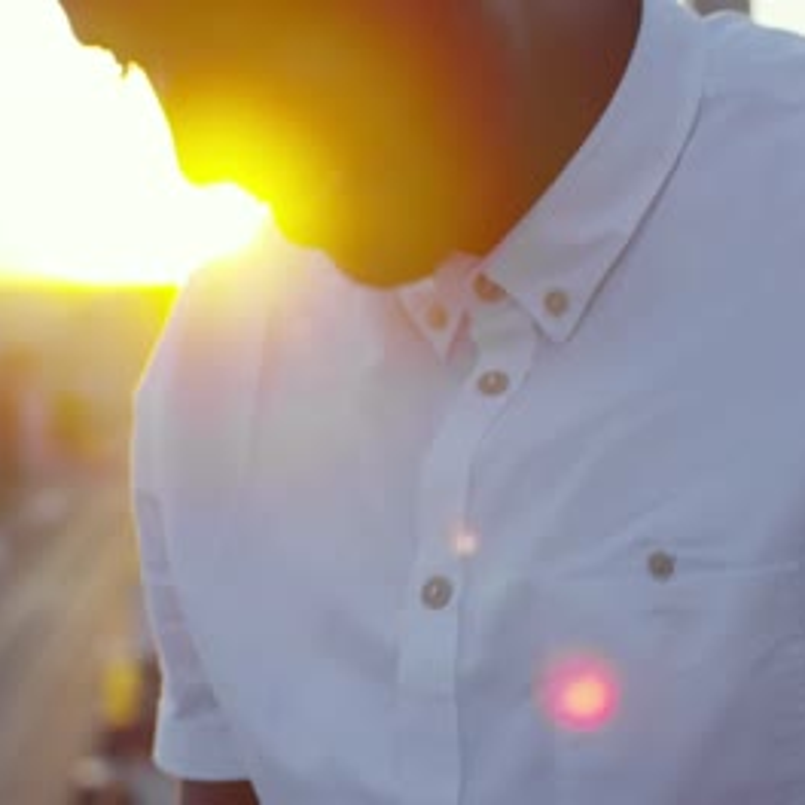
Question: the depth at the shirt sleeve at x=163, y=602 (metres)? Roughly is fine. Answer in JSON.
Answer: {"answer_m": 1.5}

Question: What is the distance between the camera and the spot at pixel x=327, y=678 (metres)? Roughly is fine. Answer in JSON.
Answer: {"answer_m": 1.4}

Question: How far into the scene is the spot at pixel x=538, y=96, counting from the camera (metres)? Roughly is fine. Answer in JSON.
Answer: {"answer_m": 1.3}

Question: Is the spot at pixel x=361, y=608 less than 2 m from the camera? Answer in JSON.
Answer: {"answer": true}

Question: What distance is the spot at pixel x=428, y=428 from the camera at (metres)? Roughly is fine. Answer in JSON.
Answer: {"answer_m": 1.4}

